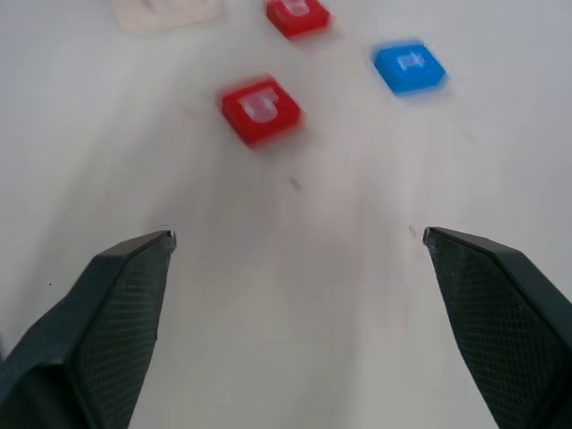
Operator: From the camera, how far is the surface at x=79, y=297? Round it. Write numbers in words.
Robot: Six centimetres.
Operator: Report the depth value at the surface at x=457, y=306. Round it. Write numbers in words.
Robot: Nine centimetres.
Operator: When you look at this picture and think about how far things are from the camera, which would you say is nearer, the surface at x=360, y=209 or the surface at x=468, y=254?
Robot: The surface at x=468, y=254.
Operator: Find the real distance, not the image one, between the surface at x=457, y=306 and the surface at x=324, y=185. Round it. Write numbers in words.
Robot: Eleven centimetres.
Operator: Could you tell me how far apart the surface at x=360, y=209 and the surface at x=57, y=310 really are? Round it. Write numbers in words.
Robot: Fourteen centimetres.
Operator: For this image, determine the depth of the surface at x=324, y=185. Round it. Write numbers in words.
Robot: Eighteen centimetres.
